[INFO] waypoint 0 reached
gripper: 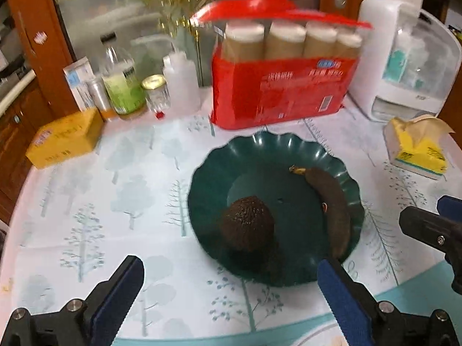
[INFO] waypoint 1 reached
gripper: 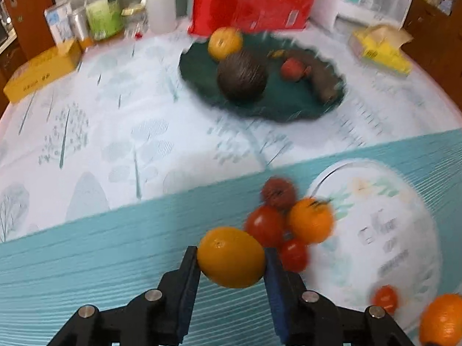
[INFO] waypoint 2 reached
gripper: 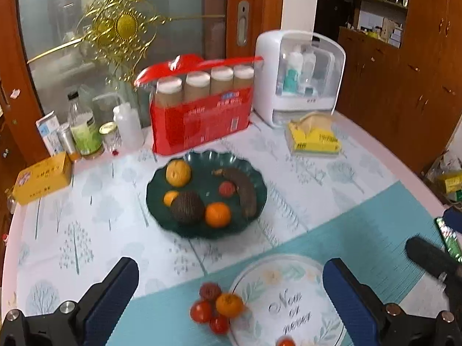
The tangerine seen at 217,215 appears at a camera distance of 15 inches.
